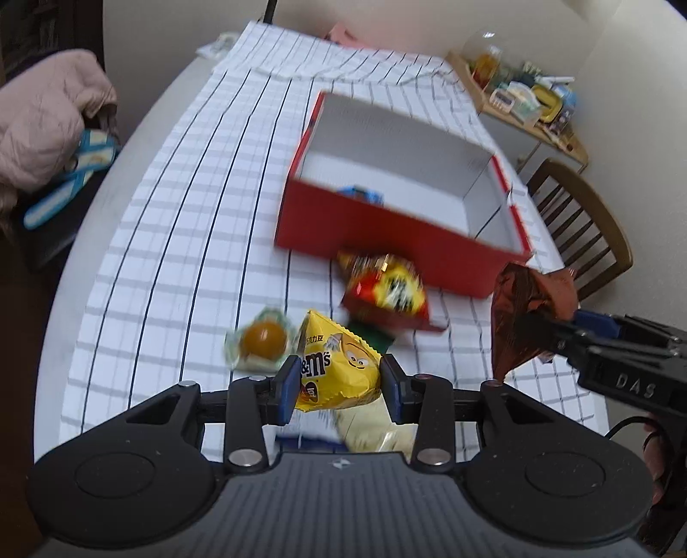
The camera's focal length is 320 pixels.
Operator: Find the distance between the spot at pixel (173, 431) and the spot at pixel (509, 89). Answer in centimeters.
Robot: roughly 122.1 centimeters
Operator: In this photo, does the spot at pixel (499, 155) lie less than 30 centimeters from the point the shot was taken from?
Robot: no
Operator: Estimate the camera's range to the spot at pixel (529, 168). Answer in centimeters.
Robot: roughly 97.9 centimeters
